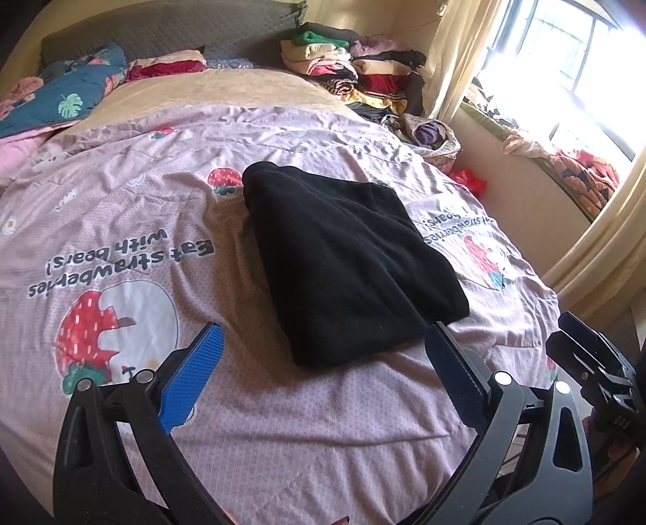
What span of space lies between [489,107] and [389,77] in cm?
83.5

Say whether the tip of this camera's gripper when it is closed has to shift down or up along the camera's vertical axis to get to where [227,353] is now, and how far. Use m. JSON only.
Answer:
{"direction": "down", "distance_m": 0.044}

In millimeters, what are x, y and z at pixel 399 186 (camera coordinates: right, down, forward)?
(152, -142, 464)

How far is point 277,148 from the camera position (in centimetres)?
45.0

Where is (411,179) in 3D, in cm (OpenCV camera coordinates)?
(19.4, -17.2, 50.1)

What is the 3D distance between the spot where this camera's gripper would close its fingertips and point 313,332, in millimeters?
46

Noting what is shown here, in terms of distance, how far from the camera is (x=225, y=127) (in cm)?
46.6

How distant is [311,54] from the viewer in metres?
1.154

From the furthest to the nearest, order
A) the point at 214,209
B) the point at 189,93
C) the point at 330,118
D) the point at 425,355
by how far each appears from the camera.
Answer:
the point at 189,93
the point at 330,118
the point at 214,209
the point at 425,355

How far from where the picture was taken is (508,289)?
1.166 ft

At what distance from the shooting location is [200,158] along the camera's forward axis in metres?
0.366

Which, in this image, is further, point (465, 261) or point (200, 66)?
point (200, 66)

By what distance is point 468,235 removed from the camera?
1.358 ft

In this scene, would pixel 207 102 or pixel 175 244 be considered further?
pixel 207 102

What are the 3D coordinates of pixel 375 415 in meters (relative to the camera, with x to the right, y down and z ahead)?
(0.046, 0.135, 0.179)

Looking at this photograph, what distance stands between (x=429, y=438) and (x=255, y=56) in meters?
2.091

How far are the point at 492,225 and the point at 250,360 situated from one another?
0.550 metres

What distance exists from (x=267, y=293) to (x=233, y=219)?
0.113m

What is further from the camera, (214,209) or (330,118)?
(330,118)

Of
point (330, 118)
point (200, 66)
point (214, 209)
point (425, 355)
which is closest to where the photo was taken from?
point (425, 355)

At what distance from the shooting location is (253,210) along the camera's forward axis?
0.266 meters

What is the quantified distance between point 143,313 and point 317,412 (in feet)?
0.586

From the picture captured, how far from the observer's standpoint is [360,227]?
0.257 meters

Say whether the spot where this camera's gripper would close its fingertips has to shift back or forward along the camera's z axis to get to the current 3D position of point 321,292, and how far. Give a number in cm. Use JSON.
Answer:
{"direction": "forward", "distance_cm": 5.8}

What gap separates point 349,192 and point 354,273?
146 millimetres

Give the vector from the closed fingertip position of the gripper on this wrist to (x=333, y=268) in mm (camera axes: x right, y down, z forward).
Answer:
(9, -26, 73)

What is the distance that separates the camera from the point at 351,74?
128.2 cm
